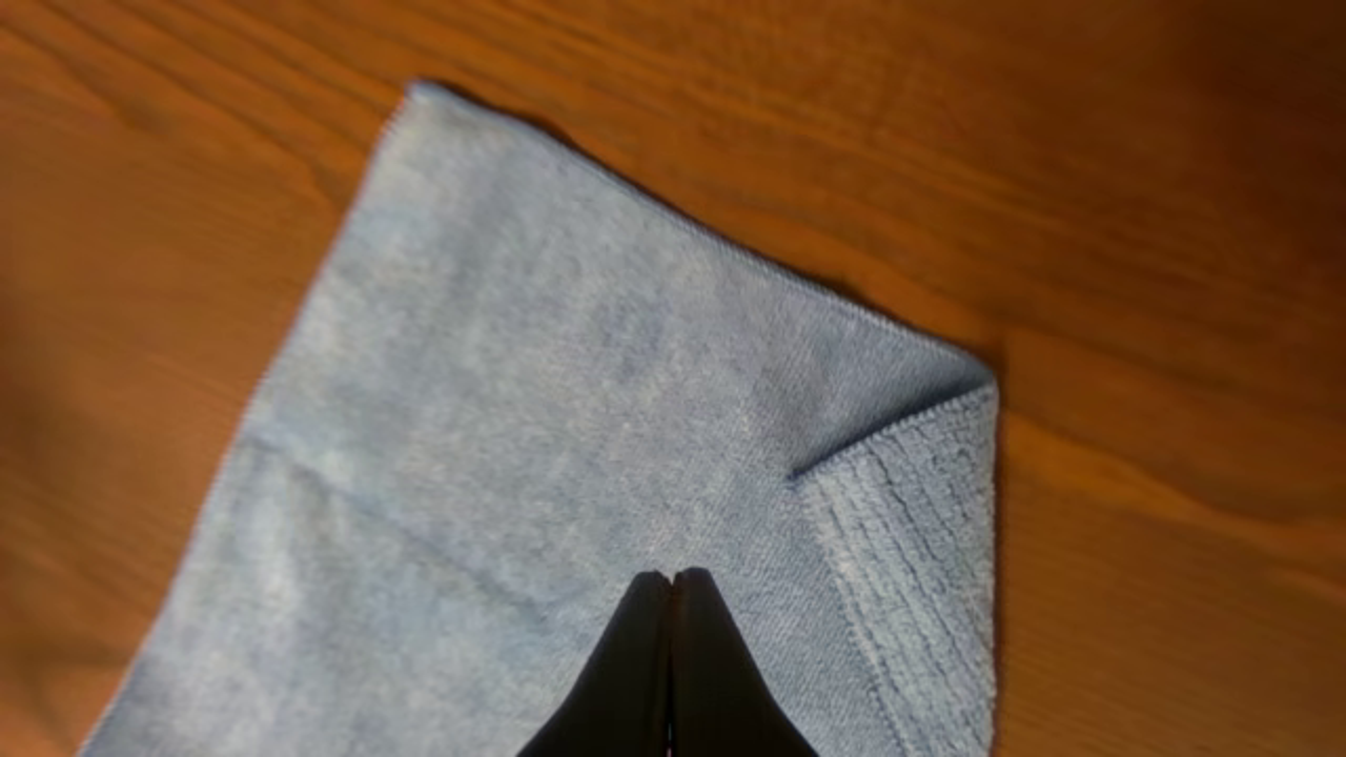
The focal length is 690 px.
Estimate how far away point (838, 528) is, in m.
0.220
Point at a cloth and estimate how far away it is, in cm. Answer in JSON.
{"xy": [573, 406], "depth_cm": 23.8}
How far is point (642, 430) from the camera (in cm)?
23.6
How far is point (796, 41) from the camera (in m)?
0.223
